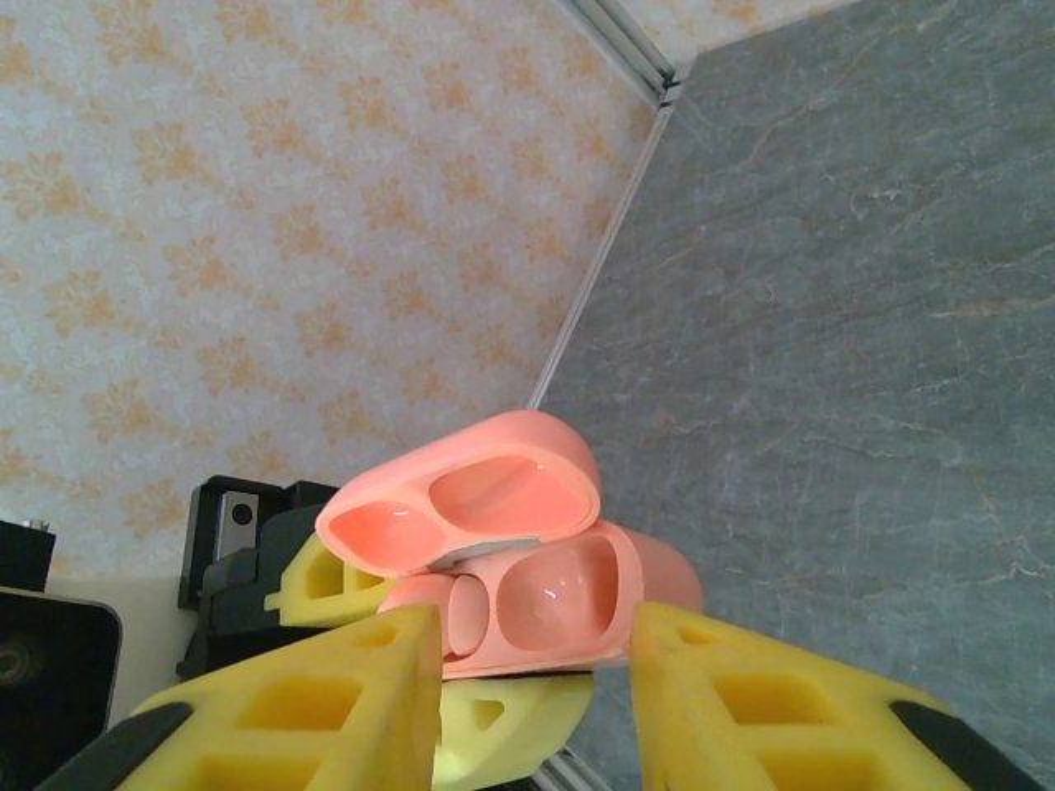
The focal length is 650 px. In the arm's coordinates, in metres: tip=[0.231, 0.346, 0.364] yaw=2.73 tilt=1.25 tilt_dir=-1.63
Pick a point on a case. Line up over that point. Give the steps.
Case: pixel (569, 585)
Where the gripper would land: (583, 645)
Error right in the picture ≈ -0.003 m
Error up in the picture ≈ 0.011 m
Picture right, in the arm's axes = (cos(yaw), sin(yaw)) = (cos(2.73), sin(2.73)) = (-0.916, 0.400)
Picture up, in the arm's axes = (-sin(yaw), cos(yaw)) = (-0.400, -0.916)
Move = error right × picture right + error up × picture up = -0.003 × (-0.916, 0.400) + 0.011 × (-0.400, -0.916) = (-0.002, -0.011) m
Target = tip + move = (0.231, 0.346) + (-0.002, -0.011) = (0.229, 0.335) m
Length of the move = √((-0.002)² + (-0.011)²) = 0.011 m
Lined up before the move (within 0.02 m)? 0.011 < 0.02, so yes
